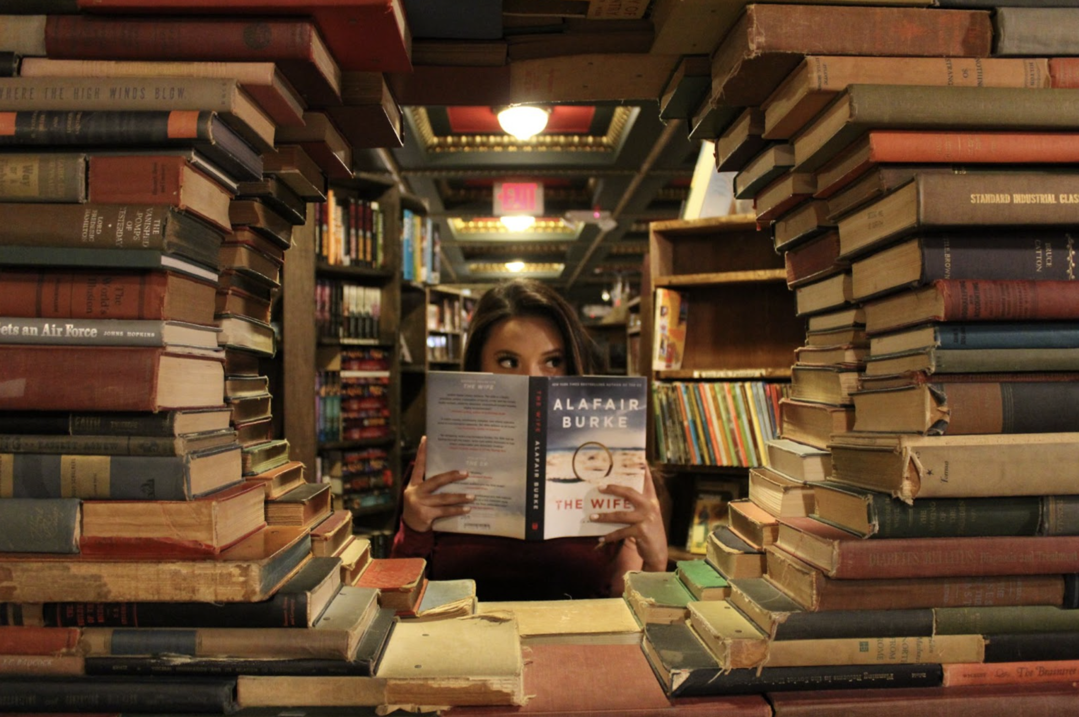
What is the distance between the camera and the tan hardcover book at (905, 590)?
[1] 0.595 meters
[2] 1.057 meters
[1] 0.595 meters
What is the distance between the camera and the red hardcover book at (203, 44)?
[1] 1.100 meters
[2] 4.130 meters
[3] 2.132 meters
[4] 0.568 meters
[4] 0.568 meters
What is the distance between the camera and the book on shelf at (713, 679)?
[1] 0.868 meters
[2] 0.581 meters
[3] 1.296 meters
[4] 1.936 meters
[2] 0.581 meters
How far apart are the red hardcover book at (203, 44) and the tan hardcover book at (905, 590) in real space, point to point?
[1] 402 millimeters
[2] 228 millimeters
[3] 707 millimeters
[3] 707 millimeters
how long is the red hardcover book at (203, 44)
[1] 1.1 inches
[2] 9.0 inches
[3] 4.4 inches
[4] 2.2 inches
[2] 9.0 inches
